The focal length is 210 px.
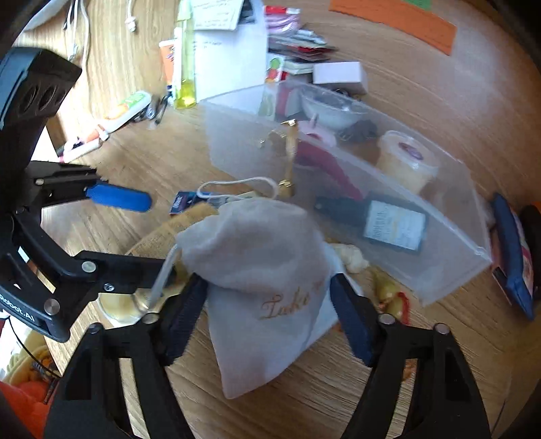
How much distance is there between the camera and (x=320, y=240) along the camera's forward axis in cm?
10.6

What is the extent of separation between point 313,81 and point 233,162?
0.678 ft

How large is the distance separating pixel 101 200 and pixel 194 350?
0.432 feet

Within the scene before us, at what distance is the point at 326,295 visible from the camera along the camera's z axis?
0.112 meters

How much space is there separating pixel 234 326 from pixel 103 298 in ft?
0.280

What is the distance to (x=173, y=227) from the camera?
13.1 centimetres

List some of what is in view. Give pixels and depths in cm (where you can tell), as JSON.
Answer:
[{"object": "blue booklet", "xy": [514, 257]}, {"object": "clear plastic bin", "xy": [450, 263]}, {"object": "grey drawstring pouch", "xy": [260, 267], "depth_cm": 9.5}]

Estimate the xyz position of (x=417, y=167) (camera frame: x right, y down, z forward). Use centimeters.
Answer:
(13.0, -5.0, 14.2)

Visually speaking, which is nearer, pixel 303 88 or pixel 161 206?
pixel 161 206

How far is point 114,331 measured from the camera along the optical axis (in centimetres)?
5.8

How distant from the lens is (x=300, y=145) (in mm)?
126

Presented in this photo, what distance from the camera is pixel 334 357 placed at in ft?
0.355

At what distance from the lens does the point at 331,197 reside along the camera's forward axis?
5.50 inches

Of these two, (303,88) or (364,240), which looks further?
(303,88)

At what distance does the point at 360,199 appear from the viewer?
125 mm

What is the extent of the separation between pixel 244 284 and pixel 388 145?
0.170 metres

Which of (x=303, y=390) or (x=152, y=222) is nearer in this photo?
(x=303, y=390)

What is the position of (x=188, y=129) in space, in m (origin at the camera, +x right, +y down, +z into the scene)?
(-0.113, -0.136, 0.262)
